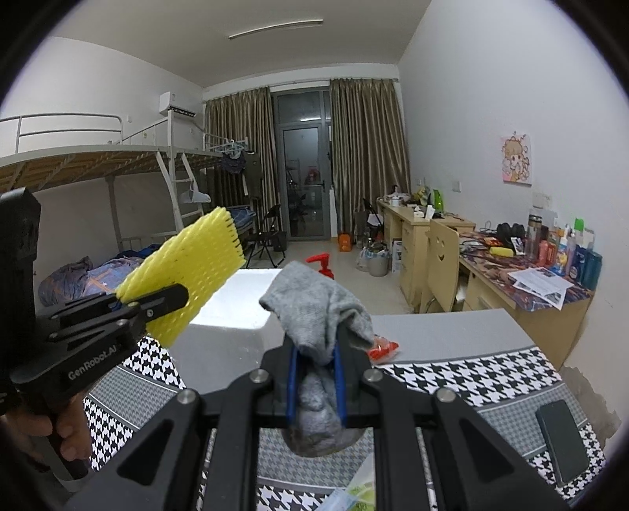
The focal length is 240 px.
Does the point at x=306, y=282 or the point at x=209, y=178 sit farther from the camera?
the point at x=209, y=178
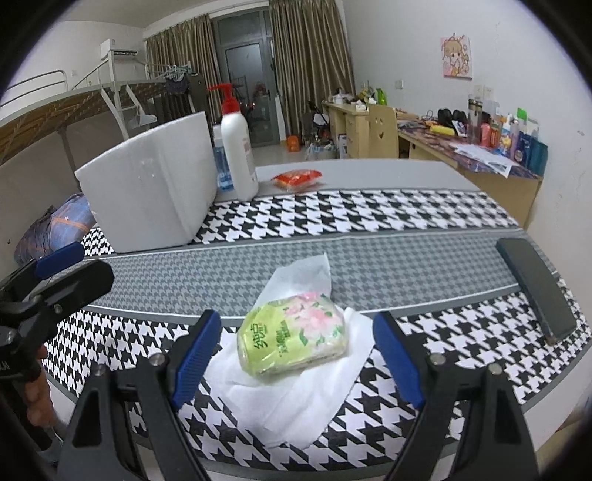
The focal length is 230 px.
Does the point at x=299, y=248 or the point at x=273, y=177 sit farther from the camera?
the point at x=273, y=177
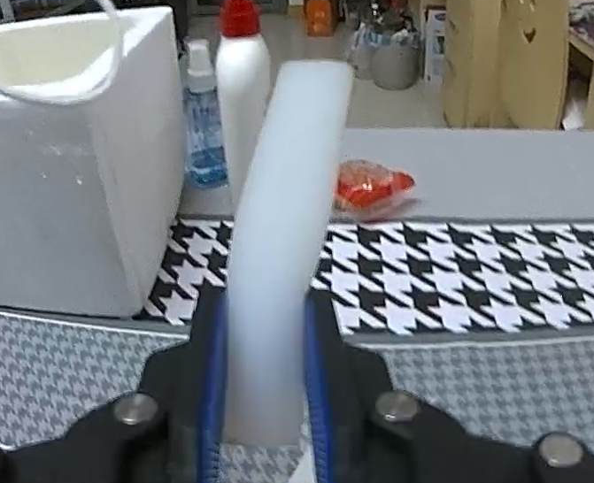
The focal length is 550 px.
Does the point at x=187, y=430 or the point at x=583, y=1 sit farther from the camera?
the point at x=583, y=1
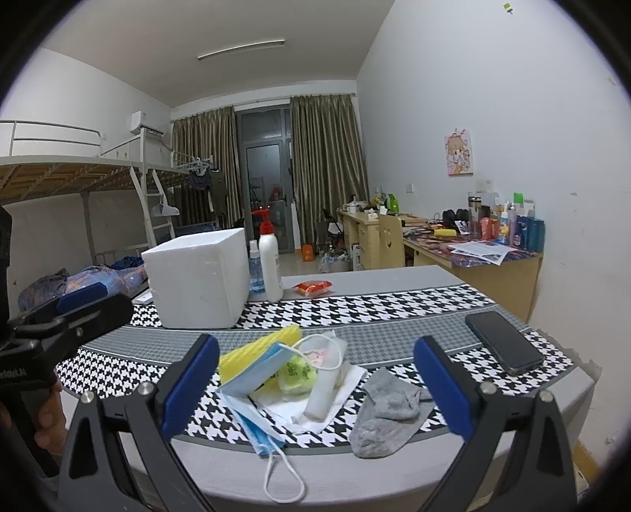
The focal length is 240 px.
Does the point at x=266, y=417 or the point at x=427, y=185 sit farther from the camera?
the point at x=427, y=185
